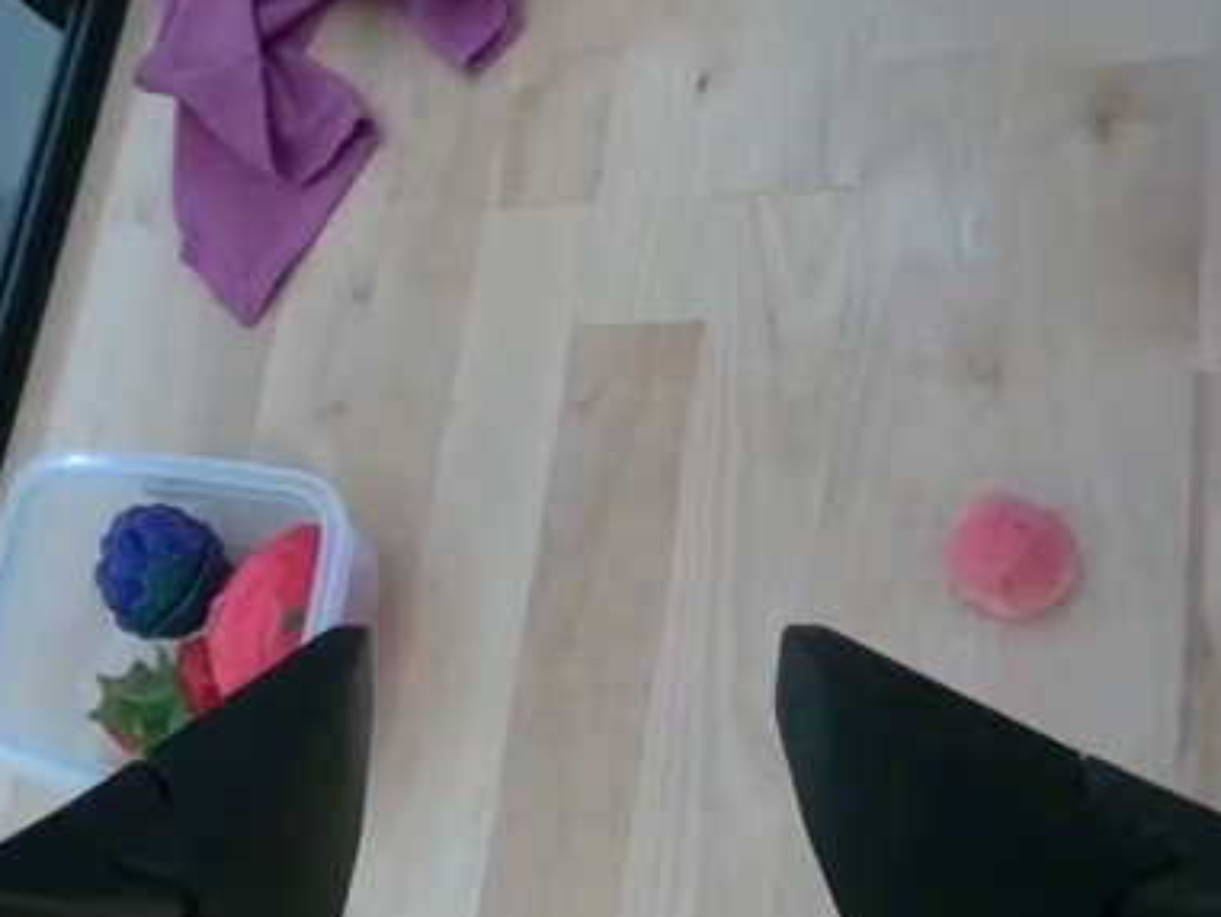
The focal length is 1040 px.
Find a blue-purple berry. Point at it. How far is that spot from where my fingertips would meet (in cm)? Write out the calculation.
Where the fingertips would meet: pixel (585, 682), depth ≈ 11.0 cm
Blue-purple berry: pixel (158, 565), depth ≈ 37.7 cm
Ahead = object depth - fingertip depth = 37.7 - 11.0 = 26.7 cm
Right of the fingertips ≈ -13.1 cm
Down from the fingertips ≈ 0.4 cm
Straight-line distance = √(ahead² + right² + down²) = √(26.7² + (-13.1)² + 0.4²) = 29.7 cm
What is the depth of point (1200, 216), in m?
0.284
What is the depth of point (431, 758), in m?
0.356
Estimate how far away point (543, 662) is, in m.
0.345
